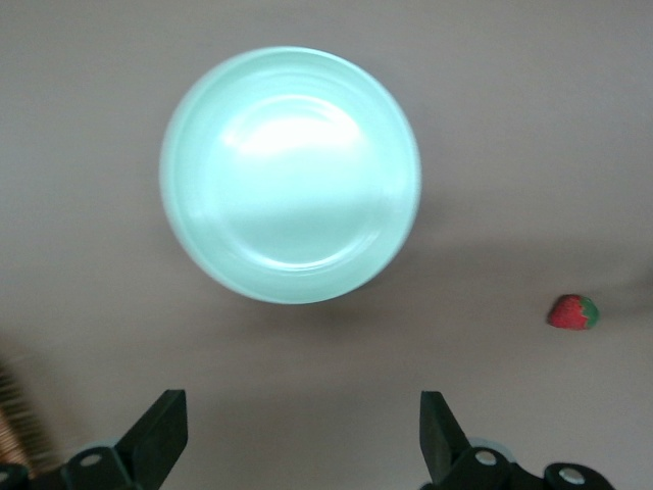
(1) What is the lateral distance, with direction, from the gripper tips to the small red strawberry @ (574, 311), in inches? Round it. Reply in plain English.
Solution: About 9 inches to the right, I think.
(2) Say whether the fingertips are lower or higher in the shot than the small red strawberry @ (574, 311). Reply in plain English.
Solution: The fingertips are lower in the shot.
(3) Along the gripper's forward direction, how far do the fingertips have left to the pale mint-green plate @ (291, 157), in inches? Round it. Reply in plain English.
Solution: 7 inches along the approach axis.
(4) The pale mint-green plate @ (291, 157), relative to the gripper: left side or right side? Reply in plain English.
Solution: Left.
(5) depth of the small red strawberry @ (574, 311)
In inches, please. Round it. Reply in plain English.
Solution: Roughly 14 inches.
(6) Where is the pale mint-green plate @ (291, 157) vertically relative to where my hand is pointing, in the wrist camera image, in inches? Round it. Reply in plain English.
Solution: Offset is 5 inches up.
